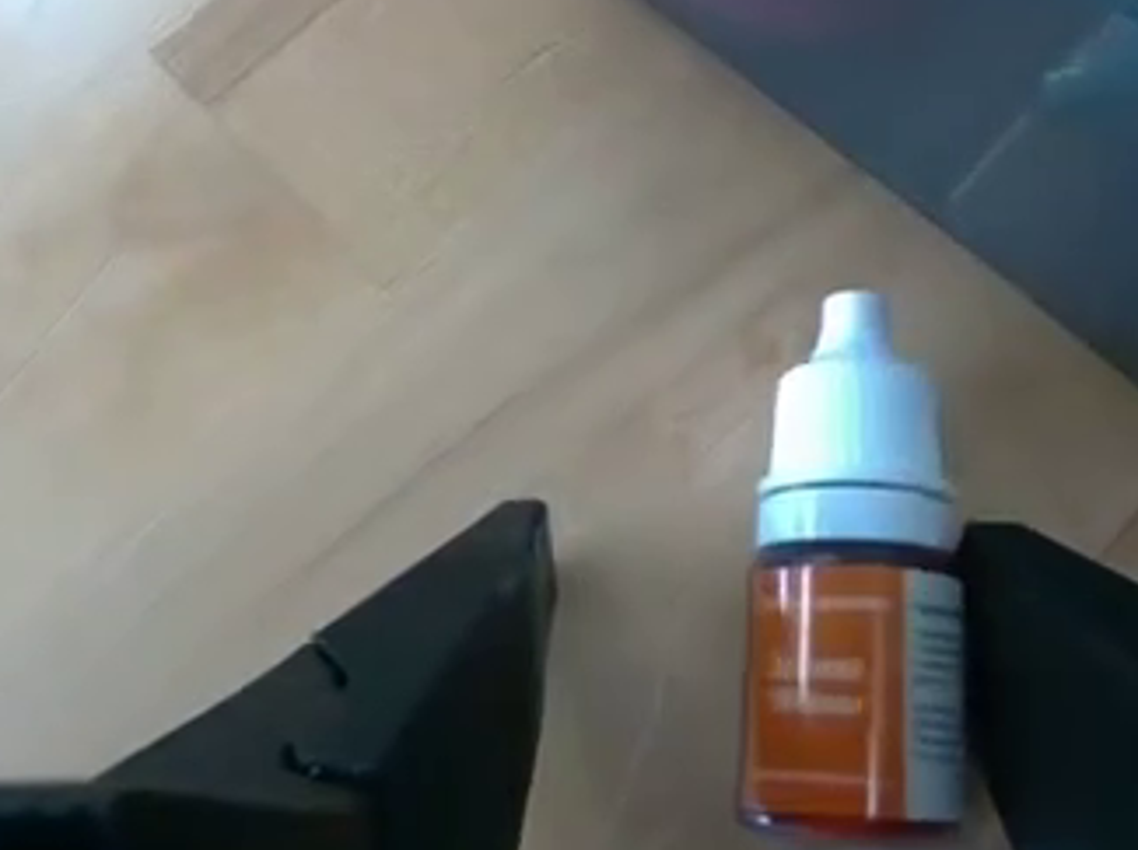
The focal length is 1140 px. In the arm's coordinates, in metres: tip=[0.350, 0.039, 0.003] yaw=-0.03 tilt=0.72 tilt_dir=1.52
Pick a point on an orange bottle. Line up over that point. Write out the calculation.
Orange bottle: at (852, 662)
Spot straight below the gripper: (755, 560)
Offset right in the image ~ 0.006 m
Offset up in the image ~ -0.011 m
Image right, in the arm's axes = (cos(yaw), sin(yaw)) = (cos(-0.03), sin(-0.03)) = (1.000, -0.030)
Image up, in the arm's axes = (-sin(yaw), cos(yaw)) = (0.030, 1.000)
Move = offset right * image right + offset up * image up = 0.006 * (1.000, -0.030) + (-0.011) * (0.030, 1.000) = (0.006, -0.011) m
Target = tip + move = (0.350, 0.039) + (0.006, -0.011) = (0.356, 0.028) m
Distance to move = sqrt(0.006**2 + (-0.011)**2) = 0.013 m
Lined up before the move (within 0.02 m)? 0.013 < 0.02, so yes
